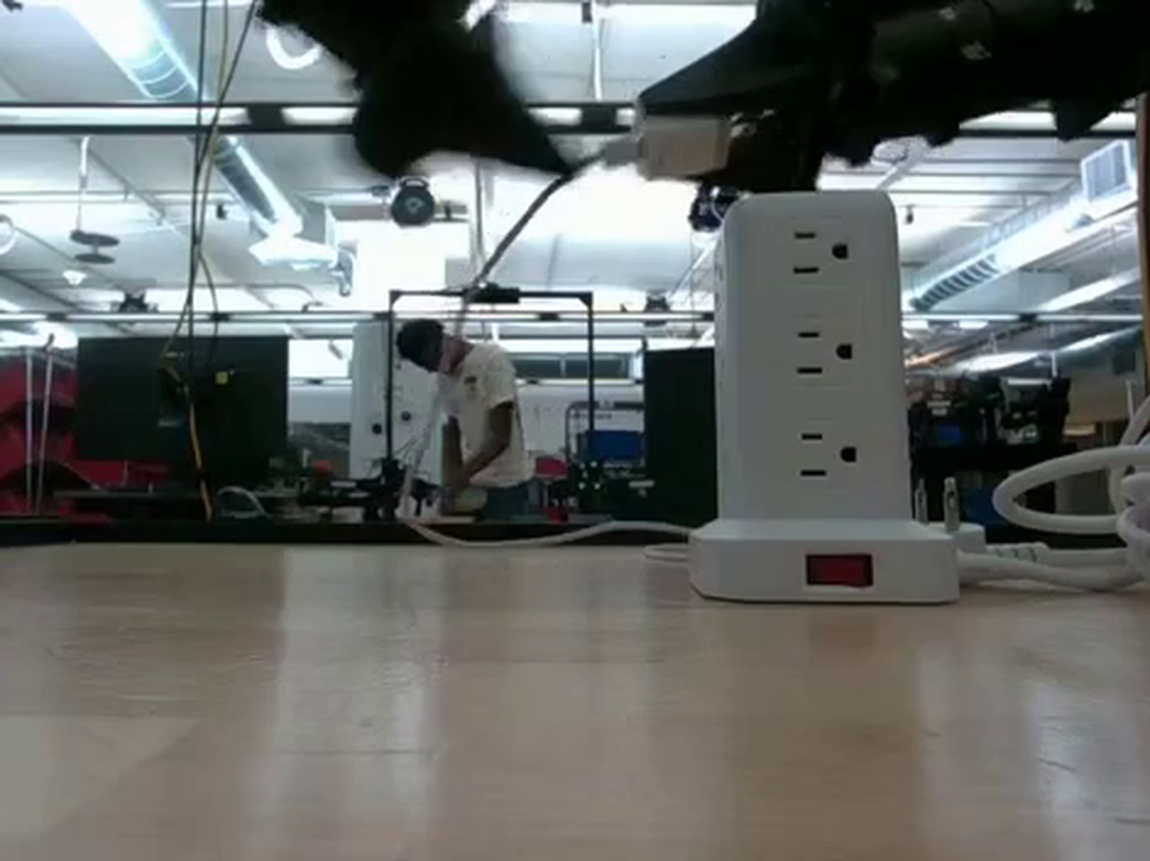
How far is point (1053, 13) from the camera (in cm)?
34.7
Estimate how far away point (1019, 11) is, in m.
0.347
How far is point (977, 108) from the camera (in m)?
0.367
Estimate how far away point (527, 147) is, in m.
0.354
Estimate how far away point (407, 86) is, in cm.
25.8
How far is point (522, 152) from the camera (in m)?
0.355
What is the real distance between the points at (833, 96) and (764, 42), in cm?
3.9
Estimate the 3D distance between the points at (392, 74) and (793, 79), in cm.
17.4
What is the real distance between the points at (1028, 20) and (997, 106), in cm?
3.6
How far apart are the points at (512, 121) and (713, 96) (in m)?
0.087
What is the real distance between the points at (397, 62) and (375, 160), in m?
0.032
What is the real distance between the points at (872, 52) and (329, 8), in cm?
22.9
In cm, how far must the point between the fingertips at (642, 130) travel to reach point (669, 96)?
2.2
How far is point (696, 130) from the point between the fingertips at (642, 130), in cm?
3.4
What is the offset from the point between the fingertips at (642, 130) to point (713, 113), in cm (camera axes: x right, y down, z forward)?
2.8, 0.0, -2.1
